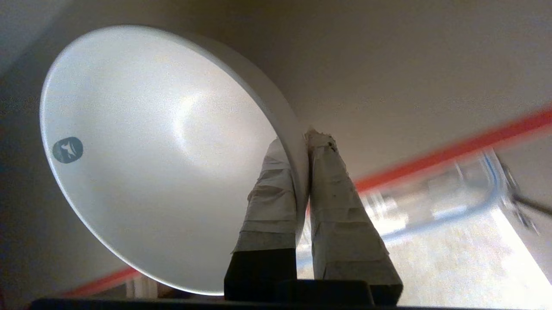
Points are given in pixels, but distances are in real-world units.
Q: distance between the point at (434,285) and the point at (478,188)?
About 348 millimetres.
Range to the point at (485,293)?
Maybe 518 millimetres.
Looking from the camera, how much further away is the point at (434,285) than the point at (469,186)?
My estimate is 242 millimetres.
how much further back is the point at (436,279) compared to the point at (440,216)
The point at (436,279) is farther by 224 millimetres.
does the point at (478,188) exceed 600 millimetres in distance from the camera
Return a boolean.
false
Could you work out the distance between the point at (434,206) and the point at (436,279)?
Around 316 millimetres.
